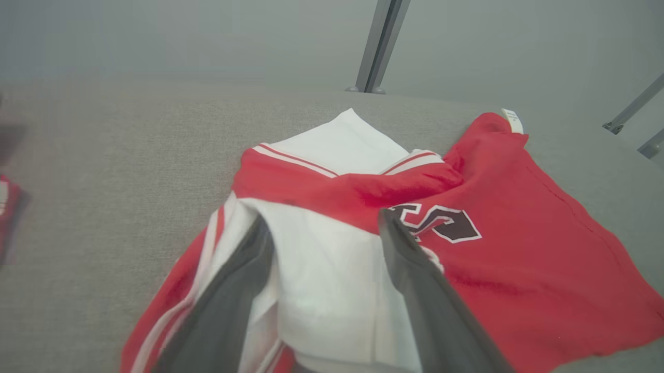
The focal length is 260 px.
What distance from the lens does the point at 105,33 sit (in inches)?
16.89

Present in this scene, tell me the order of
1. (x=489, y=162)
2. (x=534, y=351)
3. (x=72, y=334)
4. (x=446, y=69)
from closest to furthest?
(x=72, y=334) → (x=534, y=351) → (x=489, y=162) → (x=446, y=69)

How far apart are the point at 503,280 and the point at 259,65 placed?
549 mm

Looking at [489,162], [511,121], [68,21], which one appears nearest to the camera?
[489,162]

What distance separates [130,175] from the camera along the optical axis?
0.602 ft

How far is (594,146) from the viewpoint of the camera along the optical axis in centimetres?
40.4

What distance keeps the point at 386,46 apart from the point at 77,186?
593mm

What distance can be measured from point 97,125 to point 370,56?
1.729 feet

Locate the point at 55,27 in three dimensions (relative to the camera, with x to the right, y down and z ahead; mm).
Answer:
(-463, -258, 401)

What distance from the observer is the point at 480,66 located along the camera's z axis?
0.654 meters

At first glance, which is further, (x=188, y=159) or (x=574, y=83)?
(x=574, y=83)

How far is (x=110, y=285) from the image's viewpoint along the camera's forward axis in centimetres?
13.4

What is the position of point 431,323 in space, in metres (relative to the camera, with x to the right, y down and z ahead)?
(0.024, 0.035, 0.062)

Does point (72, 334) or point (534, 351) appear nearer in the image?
point (72, 334)

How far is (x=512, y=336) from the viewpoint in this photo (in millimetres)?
151

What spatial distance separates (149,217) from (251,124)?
0.124 m

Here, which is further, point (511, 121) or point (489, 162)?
point (511, 121)

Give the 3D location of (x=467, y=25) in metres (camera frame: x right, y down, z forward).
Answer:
(0.309, -0.351, 0.570)

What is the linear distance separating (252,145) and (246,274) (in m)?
0.168

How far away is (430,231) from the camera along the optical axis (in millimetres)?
190

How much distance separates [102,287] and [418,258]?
16.2 cm

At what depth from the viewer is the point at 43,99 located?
230mm

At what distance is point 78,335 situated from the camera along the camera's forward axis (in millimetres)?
117
